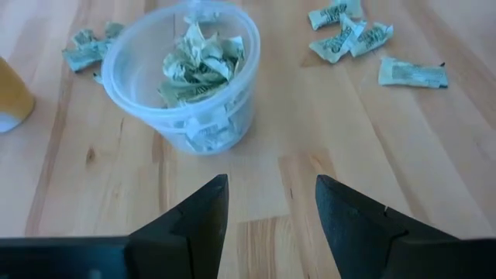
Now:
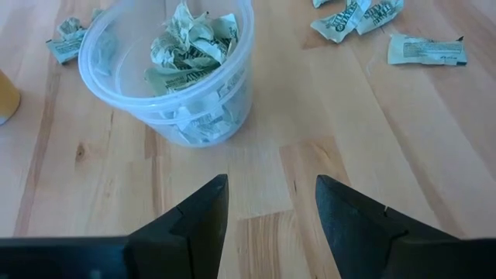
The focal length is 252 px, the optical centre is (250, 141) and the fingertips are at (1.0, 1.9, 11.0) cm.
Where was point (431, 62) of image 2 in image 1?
[416, 84]
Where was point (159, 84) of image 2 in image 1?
[171, 95]
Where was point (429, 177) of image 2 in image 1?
[411, 187]
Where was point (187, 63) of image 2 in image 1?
[197, 77]
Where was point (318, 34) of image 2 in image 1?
[315, 54]
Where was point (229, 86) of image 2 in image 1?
[236, 101]
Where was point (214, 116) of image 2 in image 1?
[220, 127]
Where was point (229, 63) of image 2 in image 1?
[237, 80]
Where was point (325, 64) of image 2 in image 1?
[320, 82]
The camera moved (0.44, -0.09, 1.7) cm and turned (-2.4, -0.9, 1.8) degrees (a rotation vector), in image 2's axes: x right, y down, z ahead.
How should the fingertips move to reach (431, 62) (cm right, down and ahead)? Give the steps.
In image 1: (416, 84)
Lens distortion: small
Without the rotation = (416, 84) rotated by (2.4, 0.9, -1.8) degrees = (422, 67)
Disparity in x = 422 - 431 = -9 px, too small to triangulate
Estimated depth ≈ 20.7 cm
Right of the camera ≈ 15.1 cm
Down from the camera ≈ -6.6 cm
From the fingertips = (right, down, depth) - fingertips = (15.1, -6.6, 20.7) - (1.0, 1.9, 11.0) = (14.1, -8.5, 9.7) cm
Between the fingers? no
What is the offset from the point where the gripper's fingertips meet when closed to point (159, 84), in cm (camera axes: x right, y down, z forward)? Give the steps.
In image 1: (171, 95)
Lens distortion: small
Without the rotation = (171, 95) rotated by (2.4, 0.9, -1.8) degrees = (173, 87)
Disparity in x = 173 - 159 = 14 px
Pixels from centre = 173 - 250 = -77 px
Depth = (focal length × move right - pixels from centre × move ahead) / disparity = (252 × 0.44 - (-77) × 1.7) / 14 = (110.88 - (-130.9)) / 14 = 241.78 / 14 = 17.3 cm
Right of the camera = (x - centre x) × depth / focal length = (159 - 250) × 17.3 / 252 = -6.2 cm
Down from the camera = (y - centre y) × depth / focal length = (84 - 141) × 17.3 / 252 = -3.9 cm
From the fingertips = (right, down, depth) - fingertips = (-6.2, -3.9, 17.3) - (1.0, 1.9, 11.0) = (-7.2, -5.8, 6.3) cm
Between the fingers? no
